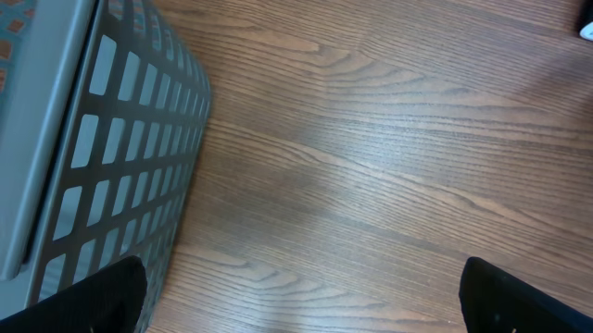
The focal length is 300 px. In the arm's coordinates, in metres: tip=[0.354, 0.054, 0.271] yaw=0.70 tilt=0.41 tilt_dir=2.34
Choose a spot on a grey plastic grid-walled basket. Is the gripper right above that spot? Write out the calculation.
Grey plastic grid-walled basket: at (120, 162)
Where the gripper would land: (303, 184)
Error right in the image ~ -0.108 m
Error up in the image ~ 0.032 m
Image right, in the arm's axes = (cos(yaw), sin(yaw)) = (cos(0.70), sin(0.70)) = (0.765, 0.644)
Image up, in the arm's axes = (-sin(yaw), cos(yaw)) = (-0.644, 0.765)
Move = error right * image right + error up * image up = -0.108 * (0.765, 0.644) + 0.032 * (-0.644, 0.765) = (-0.103, -0.045) m
Target = tip + move = (0.354, 0.054) + (-0.103, -0.045) = (0.251, 0.009) m
Length of the move = sqrt((-0.103)**2 + (-0.045)**2) = 0.112 m
Lined up (within 0.02 m)? 0.112 >= 0.02, so no
